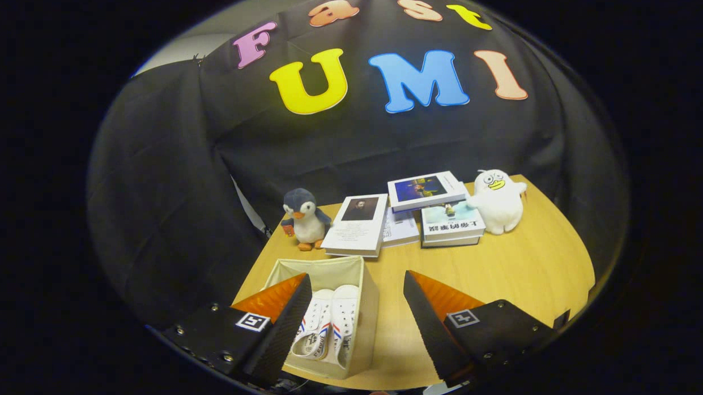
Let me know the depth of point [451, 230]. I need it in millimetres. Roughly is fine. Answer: 418 mm
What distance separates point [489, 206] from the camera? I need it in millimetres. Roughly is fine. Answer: 402 mm
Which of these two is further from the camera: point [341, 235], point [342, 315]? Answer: point [341, 235]
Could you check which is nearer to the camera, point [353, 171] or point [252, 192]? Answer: point [353, 171]
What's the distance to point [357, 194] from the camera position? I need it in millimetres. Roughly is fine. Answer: 907 mm
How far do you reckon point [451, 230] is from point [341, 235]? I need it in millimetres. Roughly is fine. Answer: 309 mm
